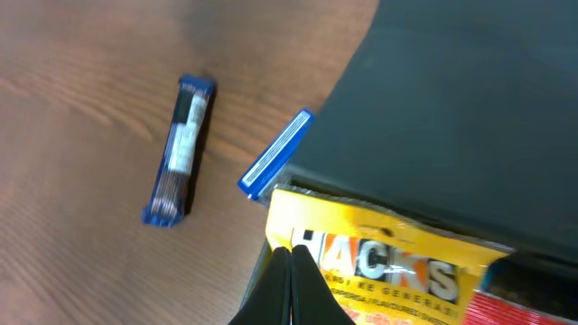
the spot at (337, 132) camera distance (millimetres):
175
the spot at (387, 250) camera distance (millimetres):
136
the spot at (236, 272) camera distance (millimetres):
234
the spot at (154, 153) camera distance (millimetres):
292
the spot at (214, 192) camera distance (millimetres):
261
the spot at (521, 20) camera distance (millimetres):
235
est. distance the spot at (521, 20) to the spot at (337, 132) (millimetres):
196
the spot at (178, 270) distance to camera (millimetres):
248
